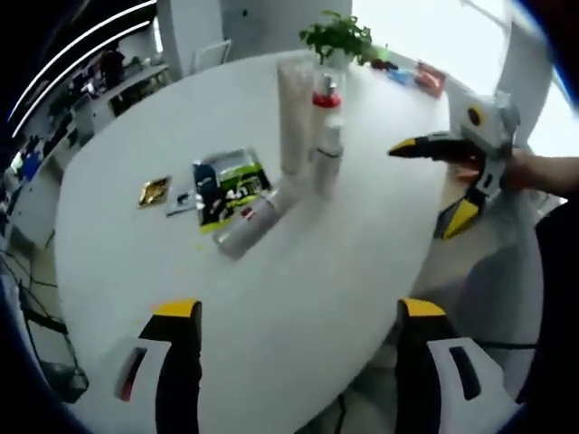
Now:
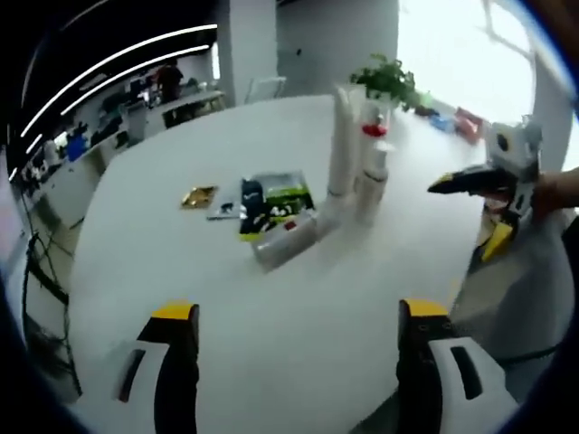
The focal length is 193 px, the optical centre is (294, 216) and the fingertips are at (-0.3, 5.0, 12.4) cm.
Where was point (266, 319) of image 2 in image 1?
[242, 309]
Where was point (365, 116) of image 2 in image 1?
[316, 87]
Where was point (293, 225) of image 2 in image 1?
[250, 211]
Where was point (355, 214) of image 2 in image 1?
[313, 187]
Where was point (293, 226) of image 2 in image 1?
[250, 212]
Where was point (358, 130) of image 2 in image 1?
[308, 104]
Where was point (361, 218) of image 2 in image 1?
[319, 191]
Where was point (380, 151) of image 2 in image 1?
[333, 128]
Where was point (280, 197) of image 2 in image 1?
[233, 179]
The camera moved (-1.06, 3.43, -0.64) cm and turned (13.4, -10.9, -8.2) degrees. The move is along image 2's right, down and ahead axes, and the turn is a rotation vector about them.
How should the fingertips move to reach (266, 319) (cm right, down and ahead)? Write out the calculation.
Same point in image 1: (242, 309)
Lens distortion: noticeable, but triangulation still works here
Corrected for the turn = (242, 309) rotated by (-13.4, 10.9, 8.2) degrees = (258, 360)
Shift in y = 360 − 319 = 41 px
Pixels from centre = 360 − 216 = 144 px
Depth = (focal length × move down − pixels from centre × move ahead) ÷ shift = (193 × 3.43 − 144 × (-0.64)) ÷ 41 = (661.99 − (-92.16)) ÷ 41 = 754.15 ÷ 41 = 18.4 cm
Right of the camera ≈ -3.0 cm
Down from the camera ≈ 11.1 cm
Offset = (right, down, depth) − fingertips = (-3.0, 11.1, 18.4) − (-0.3, 5.0, 12.4) = (-2.7, 6.1, 6.0) cm
Between the fingers? no
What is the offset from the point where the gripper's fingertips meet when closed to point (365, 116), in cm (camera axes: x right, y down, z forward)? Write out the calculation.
Same point in image 1: (316, 87)
Lens distortion: too large to triangulate
Depth by eye ≈ 22.6 cm
Right of the camera ≈ 9.9 cm
Down from the camera ≈ -13.7 cm
Offset = (right, down, depth) − fingertips = (9.9, -13.7, 22.6) − (-0.3, 5.0, 12.4) = (10.2, -18.7, 10.2) cm
Between the fingers? no
